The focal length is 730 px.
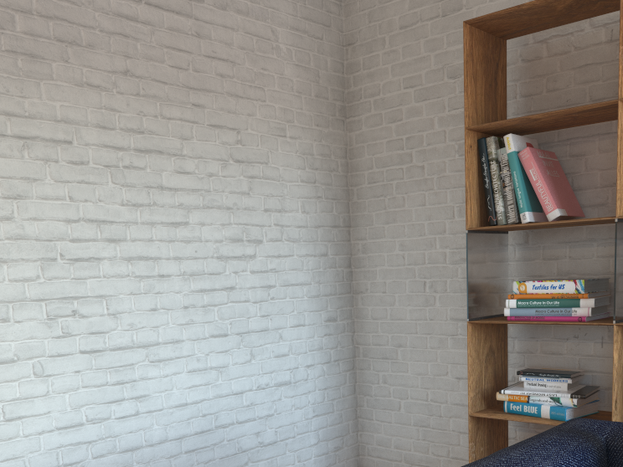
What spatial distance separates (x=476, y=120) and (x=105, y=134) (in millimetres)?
1559

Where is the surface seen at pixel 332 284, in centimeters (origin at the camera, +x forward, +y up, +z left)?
(408, -28, -11)

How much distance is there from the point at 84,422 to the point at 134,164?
110 centimetres

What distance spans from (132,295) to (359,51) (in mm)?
1907

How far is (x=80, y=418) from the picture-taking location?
2922 millimetres

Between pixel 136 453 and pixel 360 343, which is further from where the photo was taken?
pixel 360 343

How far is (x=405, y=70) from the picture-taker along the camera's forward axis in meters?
4.00

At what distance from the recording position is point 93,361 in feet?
9.82

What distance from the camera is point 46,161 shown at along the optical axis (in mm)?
2952

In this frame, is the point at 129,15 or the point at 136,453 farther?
the point at 129,15

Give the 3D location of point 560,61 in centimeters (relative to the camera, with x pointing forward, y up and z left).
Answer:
(342, 74, -110)

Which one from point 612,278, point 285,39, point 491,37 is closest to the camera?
point 612,278

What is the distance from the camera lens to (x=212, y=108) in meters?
3.57

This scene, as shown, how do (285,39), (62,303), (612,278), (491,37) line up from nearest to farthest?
(62,303) → (612,278) → (491,37) → (285,39)

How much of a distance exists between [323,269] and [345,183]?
509mm

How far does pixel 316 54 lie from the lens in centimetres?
412

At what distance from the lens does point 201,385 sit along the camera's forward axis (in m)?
3.37

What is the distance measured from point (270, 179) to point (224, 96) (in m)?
0.44

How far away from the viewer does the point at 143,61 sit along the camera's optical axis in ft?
10.9

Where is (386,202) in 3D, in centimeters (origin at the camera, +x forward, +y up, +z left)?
(407, 16, -41)

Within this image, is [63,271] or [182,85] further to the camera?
[182,85]

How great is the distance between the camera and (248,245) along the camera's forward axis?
12.0ft

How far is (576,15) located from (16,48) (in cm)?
220
